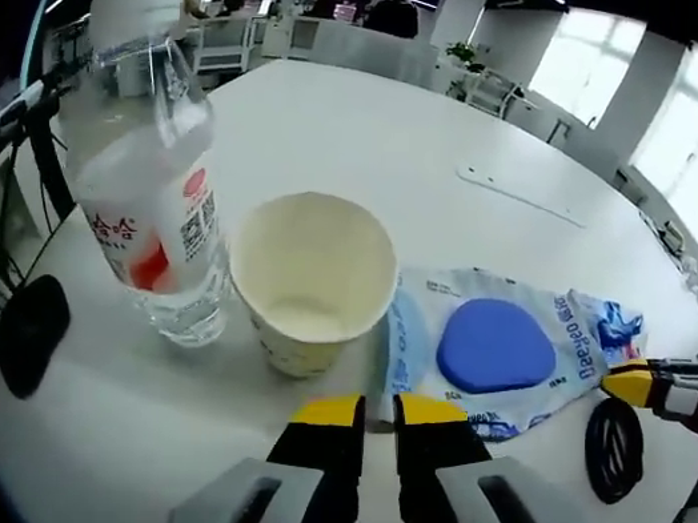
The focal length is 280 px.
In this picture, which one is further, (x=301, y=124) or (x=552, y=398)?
(x=301, y=124)

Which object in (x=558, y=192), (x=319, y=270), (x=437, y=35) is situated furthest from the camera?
(x=437, y=35)

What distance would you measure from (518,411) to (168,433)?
21.6 centimetres

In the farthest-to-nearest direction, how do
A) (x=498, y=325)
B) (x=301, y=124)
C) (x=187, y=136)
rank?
(x=301, y=124) → (x=498, y=325) → (x=187, y=136)

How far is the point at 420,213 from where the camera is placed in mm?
275

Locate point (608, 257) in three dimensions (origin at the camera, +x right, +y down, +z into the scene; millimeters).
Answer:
(454, -13, 340)

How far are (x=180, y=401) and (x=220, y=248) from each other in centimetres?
8.9

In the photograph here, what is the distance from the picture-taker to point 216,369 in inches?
5.52

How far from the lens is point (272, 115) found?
0.38 metres

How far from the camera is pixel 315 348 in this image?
3.54 inches

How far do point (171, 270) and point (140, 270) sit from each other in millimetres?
14

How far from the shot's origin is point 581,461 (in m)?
0.12

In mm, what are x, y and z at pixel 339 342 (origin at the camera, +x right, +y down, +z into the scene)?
(-3, 26, 87)

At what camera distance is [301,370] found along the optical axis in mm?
129

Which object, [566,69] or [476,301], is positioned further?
[566,69]

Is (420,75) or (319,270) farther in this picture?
(420,75)

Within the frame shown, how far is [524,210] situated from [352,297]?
330 mm

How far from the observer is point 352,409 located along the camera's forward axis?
0.09 metres

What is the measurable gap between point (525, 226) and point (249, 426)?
0.37 meters

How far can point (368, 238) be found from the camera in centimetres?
12.4

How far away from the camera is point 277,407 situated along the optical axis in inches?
5.29

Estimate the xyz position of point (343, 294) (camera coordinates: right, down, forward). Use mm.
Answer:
(-3, 18, 153)

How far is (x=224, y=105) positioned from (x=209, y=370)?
0.42 metres
